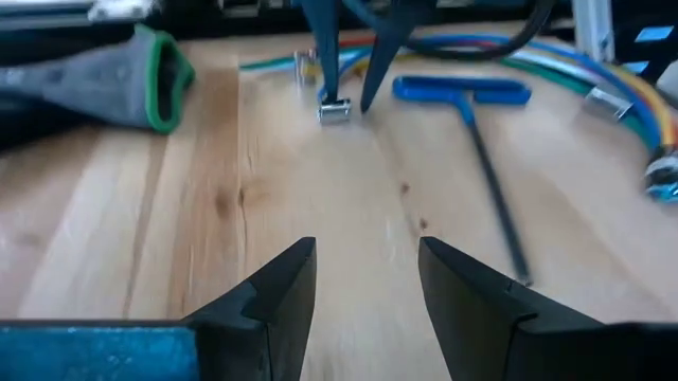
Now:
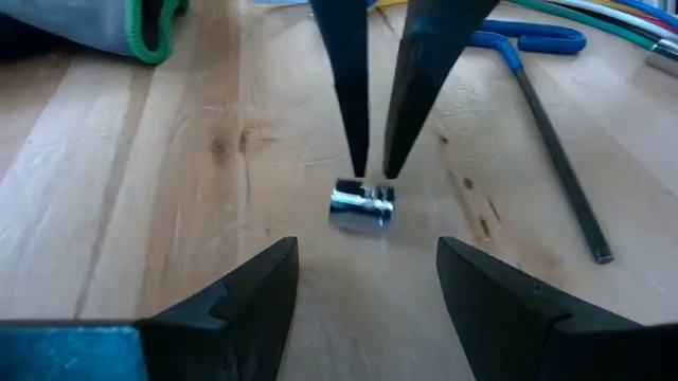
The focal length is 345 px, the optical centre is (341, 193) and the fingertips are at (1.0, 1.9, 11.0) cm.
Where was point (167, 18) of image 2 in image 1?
[178, 91]
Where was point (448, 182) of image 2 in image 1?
[407, 225]
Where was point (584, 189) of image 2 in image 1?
[517, 222]
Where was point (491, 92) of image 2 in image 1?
[448, 143]
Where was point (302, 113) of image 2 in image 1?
[291, 169]
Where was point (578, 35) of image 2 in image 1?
[524, 88]
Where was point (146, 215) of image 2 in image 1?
[167, 261]
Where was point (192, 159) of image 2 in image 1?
[201, 211]
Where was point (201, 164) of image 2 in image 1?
[208, 216]
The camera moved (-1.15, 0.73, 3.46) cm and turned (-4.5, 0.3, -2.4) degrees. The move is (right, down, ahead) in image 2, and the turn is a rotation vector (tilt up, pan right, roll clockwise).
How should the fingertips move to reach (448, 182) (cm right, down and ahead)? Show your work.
Match in image 1: (407, 225)
Lens distortion: small
Without the rotation = (407, 225) rotated by (4.5, -0.3, 2.4) degrees = (404, 200)
Parallax in x = 404 - 448 = -44 px
Pixels from centre = 404 - 341 = 63 px
Depth = (focal length * move right - pixels from centre * move ahead) / parallax = (345 * (-1.15) - 63 * 3.46) / (-44) = (-396.75 - 217.98) / (-44) = -614.73 / (-44) = 14.0 cm
Right of the camera = (x - centre x) * depth / focal length = (448 - 341) * 14.0 / 345 = 4.3 cm
Down from the camera = (y - centre y) * depth / focal length = (182 - 193) * 14.0 / 345 = -0.4 cm
From the fingertips = (right, down, depth) - fingertips = (4.3, -0.4, 14.0) - (1.0, 1.9, 11.0) = (3.3, -2.3, 3.0) cm
Between the fingers? no
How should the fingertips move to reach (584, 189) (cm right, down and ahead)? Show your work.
Match in image 1: (517, 222)
Lens distortion: small
Without the rotation = (517, 222) rotated by (4.5, -0.3, 2.4) degrees = (513, 202)
Parallax in x = 513 - 584 = -71 px
Pixels from centre = 513 - 341 = 172 px
Depth = (focal length * move right - pixels from centre * move ahead) / parallax = (345 * (-1.15) - 172 * 3.46) / (-71) = (-396.75 - 595.12) / (-71) = -991.87 / (-71) = 14.0 cm
Right of the camera ≈ 10.0 cm
Down from the camera ≈ -0.1 cm
From the fingertips = (right, down, depth) - fingertips = (10.0, -0.1, 14.0) - (1.0, 1.9, 11.0) = (9.0, -2.0, 3.0) cm
Between the fingers? no
